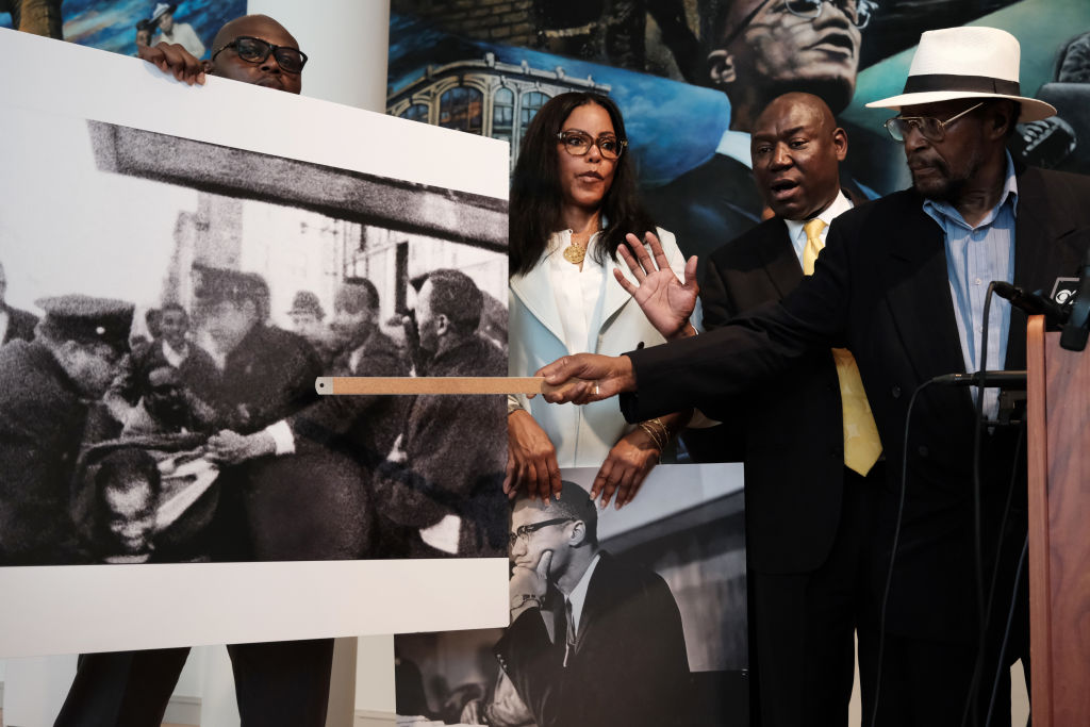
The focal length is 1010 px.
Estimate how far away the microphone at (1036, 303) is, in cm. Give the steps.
Edges: (991, 286), (1067, 320)
True size parallel to the image plane ≈ 12.0 cm
Apparent size = √((1067 - 991)² + (320 - 286)²) = 83 px
Depth = focal length · true size / apparent size = 1010 · 12.0 / 83 = 146.0 cm
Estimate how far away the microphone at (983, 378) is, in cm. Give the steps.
Edges: (927, 382), (1027, 381)
True size parallel to the image plane ≈ 15.9 cm
Apparent size = √((1027 - 927)² + (382 - 381)²) = 100 px
Depth = focal length · true size / apparent size = 1010 · 15.9 / 100 = 160.6 cm
